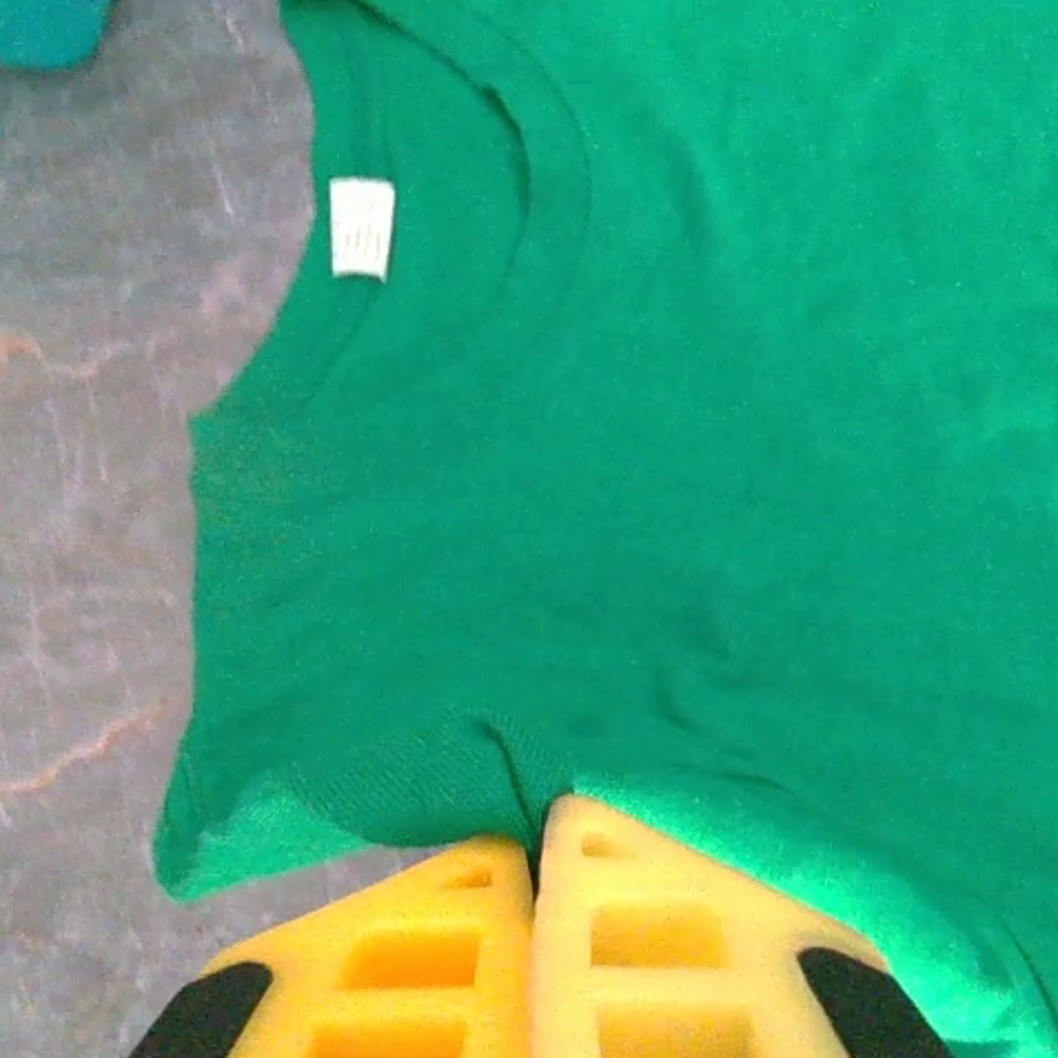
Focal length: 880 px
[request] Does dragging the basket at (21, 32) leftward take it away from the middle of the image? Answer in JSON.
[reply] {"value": "yes"}
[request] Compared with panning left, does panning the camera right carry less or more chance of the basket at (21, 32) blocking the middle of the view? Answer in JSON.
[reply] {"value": "less"}
